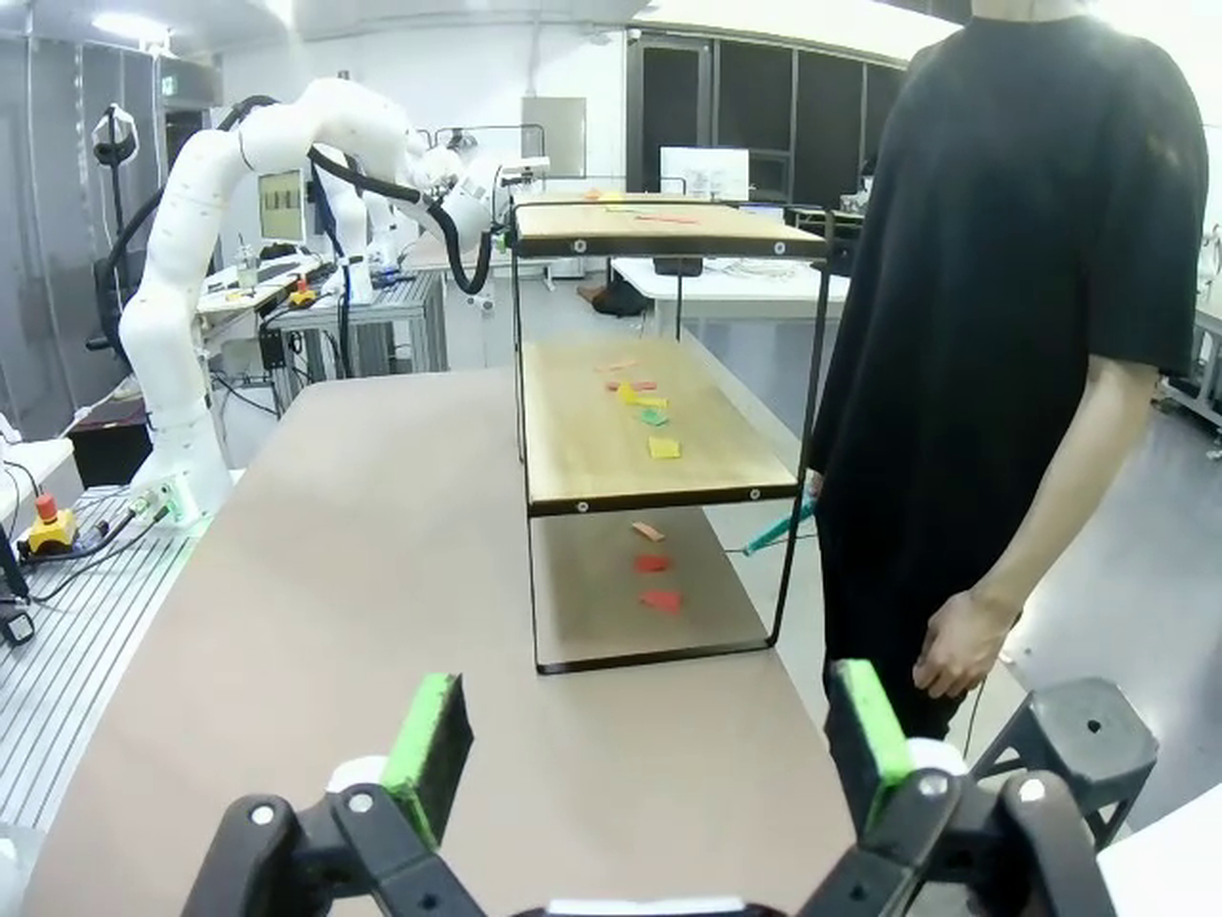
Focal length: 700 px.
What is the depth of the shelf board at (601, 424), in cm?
62.5
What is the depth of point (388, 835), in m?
0.088
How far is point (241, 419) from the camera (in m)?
2.650
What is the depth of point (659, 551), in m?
0.693
